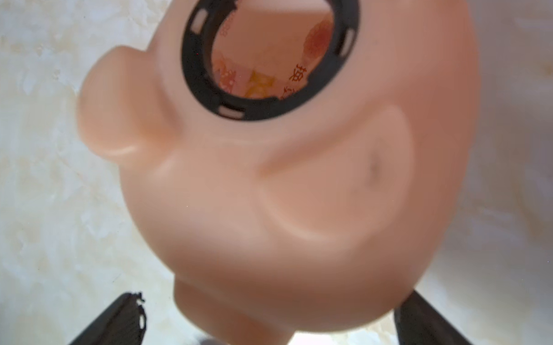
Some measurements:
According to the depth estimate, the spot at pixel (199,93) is 7 cm from the camera.
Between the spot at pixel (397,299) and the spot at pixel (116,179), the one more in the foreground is the spot at pixel (397,299).
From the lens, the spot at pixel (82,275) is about 21 cm away.
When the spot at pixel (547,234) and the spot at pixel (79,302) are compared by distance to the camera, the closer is the spot at pixel (547,234).
